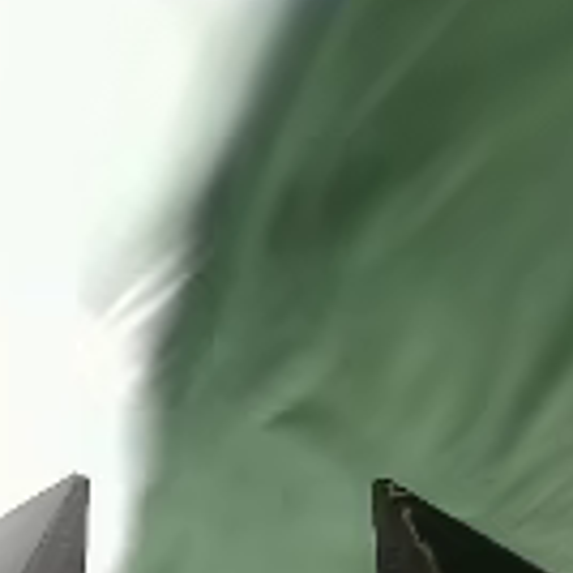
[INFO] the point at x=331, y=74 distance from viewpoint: 199 millimetres
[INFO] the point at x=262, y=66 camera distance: 189 millimetres
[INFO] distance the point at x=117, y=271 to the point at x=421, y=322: 96 millimetres
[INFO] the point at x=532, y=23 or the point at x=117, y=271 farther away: the point at x=532, y=23
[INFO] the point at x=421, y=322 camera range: 264 millimetres
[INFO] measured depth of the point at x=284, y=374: 244 millimetres
